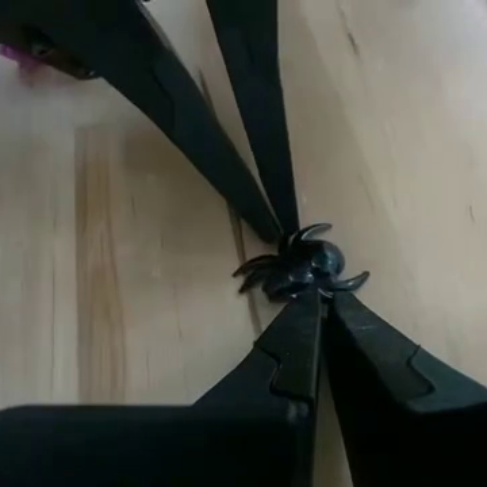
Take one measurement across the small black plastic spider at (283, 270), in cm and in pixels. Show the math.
Physical size ≈ 2.7 cm
Opposite edges: (243, 282), (342, 255)
Size in pixels = √((342 - 243)² + (282 - 255)²) = 103 px
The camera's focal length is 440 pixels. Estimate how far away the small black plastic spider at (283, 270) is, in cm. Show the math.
Depth = focal length · physical size / size in pixels = 440 · 2.7 / 103 = 11.5 cm
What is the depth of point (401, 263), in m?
0.12
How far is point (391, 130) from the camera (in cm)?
13.7
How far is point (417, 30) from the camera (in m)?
0.16
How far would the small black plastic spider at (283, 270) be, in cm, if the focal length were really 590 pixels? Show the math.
Depth = focal length · physical size / size in pixels = 590 · 2.7 / 103 = 15.5 cm
